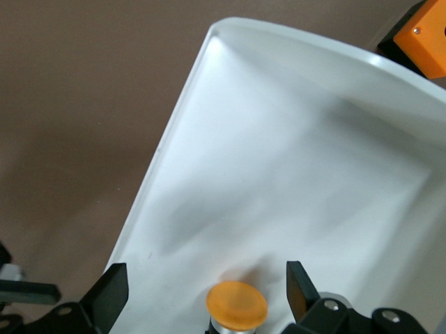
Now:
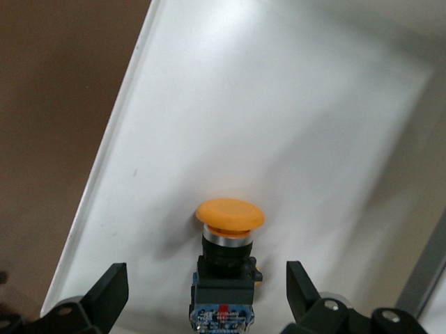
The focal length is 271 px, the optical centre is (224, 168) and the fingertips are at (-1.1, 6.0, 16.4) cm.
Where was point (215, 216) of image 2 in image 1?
[223, 312]
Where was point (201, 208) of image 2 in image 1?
[210, 299]
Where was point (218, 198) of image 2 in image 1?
[224, 281]
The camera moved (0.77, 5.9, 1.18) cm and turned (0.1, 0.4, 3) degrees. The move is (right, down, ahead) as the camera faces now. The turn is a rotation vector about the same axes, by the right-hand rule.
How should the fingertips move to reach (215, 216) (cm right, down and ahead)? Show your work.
Same point in image 1: (223, 312)
Lens distortion: small
Corrected for the turn = (223, 312) rotated by (-0.1, -0.4, -3) degrees = (229, 313)
Shift in y = 313 - 216 = 97 px
Pixels from centre = 313 - 168 = 145 px
Depth = (focal length * move down - pixels from centre * move ahead) / shift = (271 * 5.9 - 145 * 1.18) / 97 = (1598.9 - 171.1) / 97 = 1427.8 / 97 = 14.7 cm
Right of the camera = (x - centre x) * depth / focal length = (215 - 224) * 14.7 / 271 = -0.5 cm
Down from the camera = (y - centre y) * depth / focal length = (216 - 168) * 14.7 / 271 = 2.6 cm
Offset = (right, down, depth) - fingertips = (-0.5, 2.6, 14.7) - (-1.1, 6.0, 16.4) = (0.6, -3.4, -1.7) cm
Would closing now pinch that exact spot? no
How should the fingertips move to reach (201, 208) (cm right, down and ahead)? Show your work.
Same point in image 1: (210, 299)
Lens distortion: small
Corrected for the turn = (210, 299) rotated by (-0.1, -0.4, -3) degrees = (215, 300)
Shift in y = 300 - 208 = 92 px
Pixels from centre = 300 - 168 = 132 px
Depth = (focal length * move down - pixels from centre * move ahead) / shift = (271 * 5.9 - 132 * 1.18) / 92 = (1598.9 - 155.76) / 92 = 1443.14 / 92 = 15.7 cm
Right of the camera = (x - centre x) * depth / focal length = (201 - 224) * 15.7 / 271 = -1.3 cm
Down from the camera = (y - centre y) * depth / focal length = (208 - 168) * 15.7 / 271 = 2.3 cm
Offset = (right, down, depth) - fingertips = (-1.3, 2.3, 15.7) - (-1.1, 6.0, 16.4) = (-0.2, -3.7, -0.7) cm
Would closing now pinch that exact spot? no
